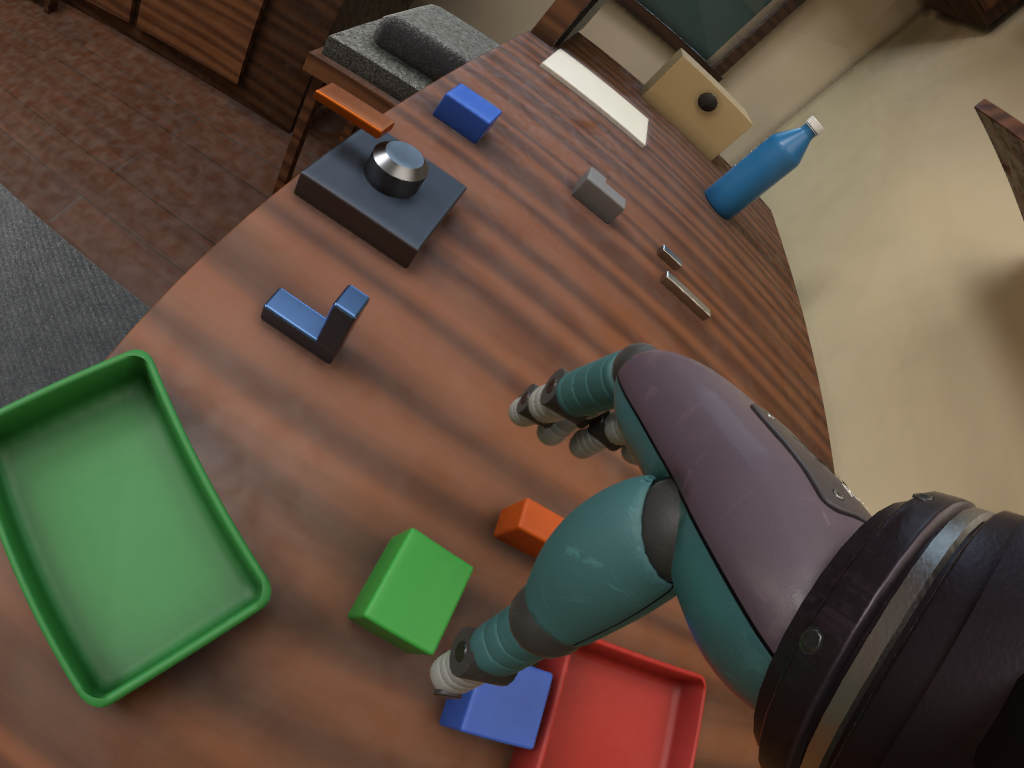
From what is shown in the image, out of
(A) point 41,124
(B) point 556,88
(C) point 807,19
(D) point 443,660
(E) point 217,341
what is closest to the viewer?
(D) point 443,660

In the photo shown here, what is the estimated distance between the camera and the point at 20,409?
0.138m

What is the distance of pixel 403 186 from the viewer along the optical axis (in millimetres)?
320

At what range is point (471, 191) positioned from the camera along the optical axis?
0.419 m

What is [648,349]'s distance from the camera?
0.459 ft

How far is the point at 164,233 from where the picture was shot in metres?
0.990

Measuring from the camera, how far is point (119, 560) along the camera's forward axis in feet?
0.521

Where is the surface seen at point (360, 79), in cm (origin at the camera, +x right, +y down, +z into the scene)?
(-33.0, -66.4, 90.6)

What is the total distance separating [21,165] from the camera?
77.1 cm

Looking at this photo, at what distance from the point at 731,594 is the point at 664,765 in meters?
0.299

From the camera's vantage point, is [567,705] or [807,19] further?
[807,19]

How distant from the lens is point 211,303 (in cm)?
24.1

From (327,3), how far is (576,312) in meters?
1.277

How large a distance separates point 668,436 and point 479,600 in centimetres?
19.5

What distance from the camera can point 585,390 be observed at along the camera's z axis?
159 mm

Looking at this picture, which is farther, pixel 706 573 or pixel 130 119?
pixel 130 119

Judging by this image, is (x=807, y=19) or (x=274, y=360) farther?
(x=807, y=19)

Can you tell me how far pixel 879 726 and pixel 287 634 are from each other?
8.93 inches

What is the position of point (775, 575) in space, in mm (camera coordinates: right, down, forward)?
(41, 30, 66)

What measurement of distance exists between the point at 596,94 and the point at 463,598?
2.625 ft

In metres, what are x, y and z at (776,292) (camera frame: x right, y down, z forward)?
(0.492, -0.170, 0.823)

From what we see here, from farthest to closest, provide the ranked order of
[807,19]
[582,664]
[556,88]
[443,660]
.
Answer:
[807,19] → [556,88] → [582,664] → [443,660]

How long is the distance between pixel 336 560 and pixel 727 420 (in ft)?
0.652
